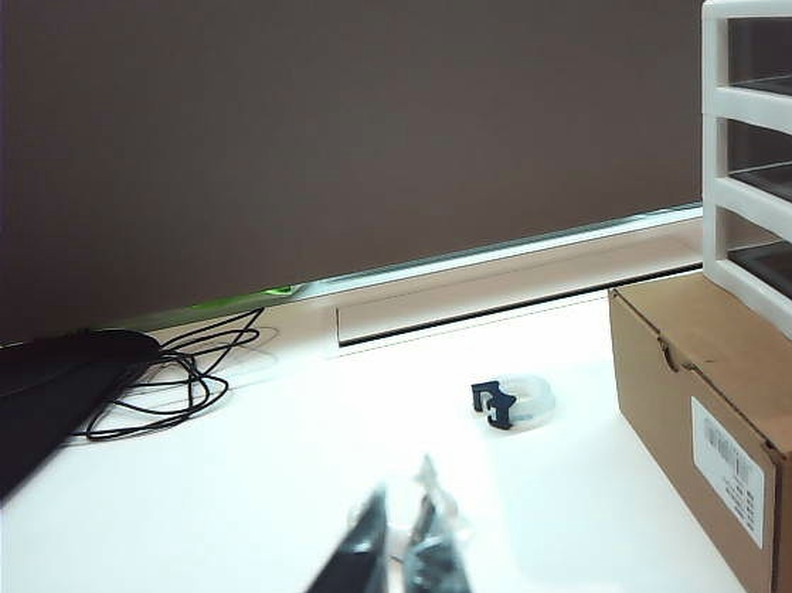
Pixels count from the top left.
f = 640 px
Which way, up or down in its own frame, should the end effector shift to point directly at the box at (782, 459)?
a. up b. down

b

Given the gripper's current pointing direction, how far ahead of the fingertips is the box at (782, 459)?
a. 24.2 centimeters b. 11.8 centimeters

b

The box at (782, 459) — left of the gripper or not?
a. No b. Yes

a

